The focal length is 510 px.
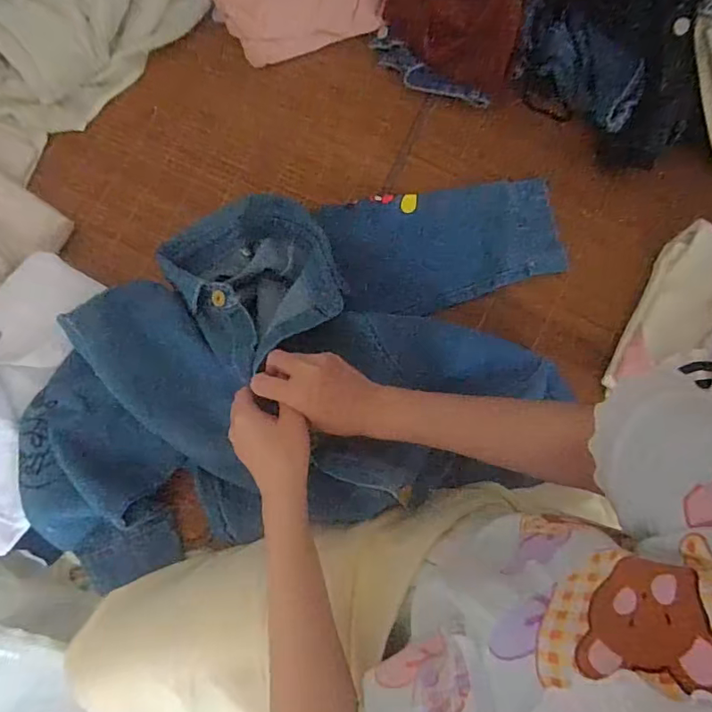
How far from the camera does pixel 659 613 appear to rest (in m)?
0.206

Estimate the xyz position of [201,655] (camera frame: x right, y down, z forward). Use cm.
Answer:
(-14.1, 27.3, 47.0)

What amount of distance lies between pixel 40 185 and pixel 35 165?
0.109ft

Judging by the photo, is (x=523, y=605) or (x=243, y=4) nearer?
(x=523, y=605)

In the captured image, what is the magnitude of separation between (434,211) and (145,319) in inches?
15.05

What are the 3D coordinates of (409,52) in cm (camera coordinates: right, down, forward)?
(7.2, -41.3, 70.1)

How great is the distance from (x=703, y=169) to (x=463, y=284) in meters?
0.339

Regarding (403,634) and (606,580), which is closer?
(606,580)

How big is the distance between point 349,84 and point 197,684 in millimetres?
734

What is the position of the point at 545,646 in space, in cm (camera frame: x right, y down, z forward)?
(8.8, 13.4, 23.8)

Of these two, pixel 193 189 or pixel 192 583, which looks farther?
pixel 193 189

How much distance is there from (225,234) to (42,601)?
0.511 m

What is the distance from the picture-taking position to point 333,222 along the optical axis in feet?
2.159

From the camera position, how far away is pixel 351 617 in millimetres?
438

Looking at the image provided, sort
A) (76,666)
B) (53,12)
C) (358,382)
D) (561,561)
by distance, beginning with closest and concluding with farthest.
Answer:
(561,561) < (358,382) < (76,666) < (53,12)

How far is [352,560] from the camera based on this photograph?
1.534 feet

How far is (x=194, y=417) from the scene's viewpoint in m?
0.554

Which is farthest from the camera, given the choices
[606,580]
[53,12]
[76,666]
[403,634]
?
[53,12]

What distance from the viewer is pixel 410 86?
0.699m

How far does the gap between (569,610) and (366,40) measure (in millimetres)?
740

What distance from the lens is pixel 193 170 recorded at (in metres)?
0.702

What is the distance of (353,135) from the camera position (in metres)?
0.709

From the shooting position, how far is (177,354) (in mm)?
558
